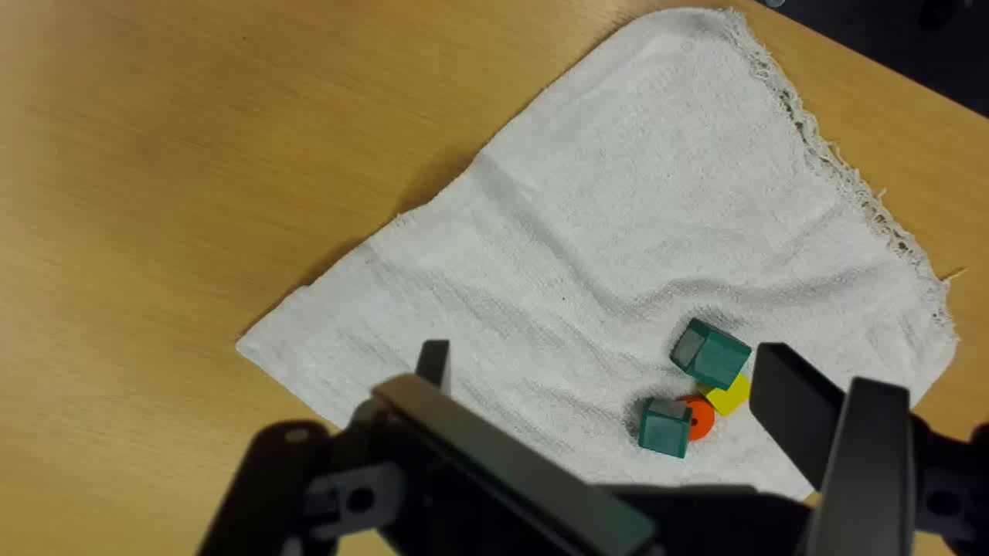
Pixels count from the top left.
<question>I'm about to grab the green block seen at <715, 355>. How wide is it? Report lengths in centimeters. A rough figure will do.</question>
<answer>Somewhere near 5 cm.</answer>
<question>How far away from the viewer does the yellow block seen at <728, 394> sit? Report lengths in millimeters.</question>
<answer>439 mm or so.</answer>
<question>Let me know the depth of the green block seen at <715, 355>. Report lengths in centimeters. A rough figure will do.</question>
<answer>Estimated at 41 cm.</answer>
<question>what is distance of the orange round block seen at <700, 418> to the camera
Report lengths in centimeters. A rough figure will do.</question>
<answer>It's 44 cm away.</answer>
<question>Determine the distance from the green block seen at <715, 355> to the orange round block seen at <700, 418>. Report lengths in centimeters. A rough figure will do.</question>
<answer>About 6 cm, straight-line.</answer>
